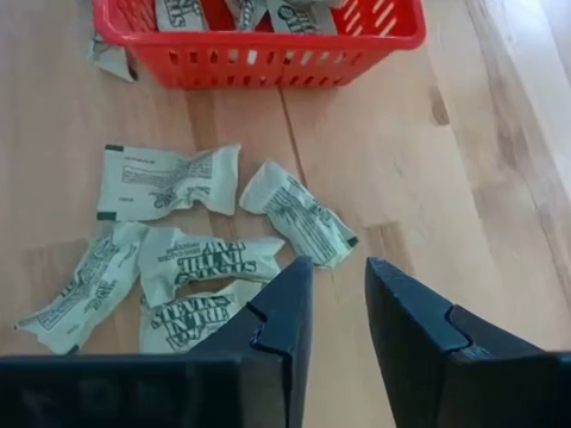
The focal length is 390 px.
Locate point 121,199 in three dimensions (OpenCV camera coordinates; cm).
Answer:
(-6.6, -0.6, 16.1)

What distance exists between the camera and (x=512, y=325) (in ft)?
0.596

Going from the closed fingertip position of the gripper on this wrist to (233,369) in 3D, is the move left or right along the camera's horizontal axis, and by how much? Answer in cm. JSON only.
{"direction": "left", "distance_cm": 2.2}

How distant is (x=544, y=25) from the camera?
222 millimetres

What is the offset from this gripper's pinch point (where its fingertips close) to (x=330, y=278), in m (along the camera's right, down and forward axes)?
(0.002, 0.011, 0.065)

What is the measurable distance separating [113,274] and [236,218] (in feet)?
0.173

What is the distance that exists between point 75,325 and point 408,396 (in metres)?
0.123

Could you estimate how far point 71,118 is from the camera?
0.170 m

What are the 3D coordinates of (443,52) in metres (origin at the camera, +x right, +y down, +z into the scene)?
(0.087, -0.089, 0.207)

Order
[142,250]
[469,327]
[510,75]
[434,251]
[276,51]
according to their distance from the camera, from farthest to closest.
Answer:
1. [510,75]
2. [434,251]
3. [142,250]
4. [276,51]
5. [469,327]

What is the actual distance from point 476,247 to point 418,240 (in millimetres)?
32

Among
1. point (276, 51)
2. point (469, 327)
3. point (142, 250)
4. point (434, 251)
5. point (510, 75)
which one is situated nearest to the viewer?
point (469, 327)

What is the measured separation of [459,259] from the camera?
184 mm

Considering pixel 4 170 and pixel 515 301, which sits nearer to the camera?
pixel 4 170

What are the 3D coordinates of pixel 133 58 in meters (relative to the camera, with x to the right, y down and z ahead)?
(-0.067, -0.069, 0.177)

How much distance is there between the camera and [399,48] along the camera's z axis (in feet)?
0.450

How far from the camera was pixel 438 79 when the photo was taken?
0.665ft

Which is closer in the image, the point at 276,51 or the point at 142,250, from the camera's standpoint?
the point at 276,51

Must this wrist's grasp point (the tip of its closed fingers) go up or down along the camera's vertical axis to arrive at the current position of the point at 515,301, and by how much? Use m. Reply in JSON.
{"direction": "down", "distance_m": 0.025}

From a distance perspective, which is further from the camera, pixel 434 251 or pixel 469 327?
pixel 434 251

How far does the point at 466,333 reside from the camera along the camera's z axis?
0.208 ft

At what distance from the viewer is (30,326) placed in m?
0.144

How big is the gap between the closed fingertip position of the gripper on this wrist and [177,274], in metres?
0.076

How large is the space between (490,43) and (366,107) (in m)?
0.091

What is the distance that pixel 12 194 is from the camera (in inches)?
6.31

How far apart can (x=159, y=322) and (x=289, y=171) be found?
0.274 ft
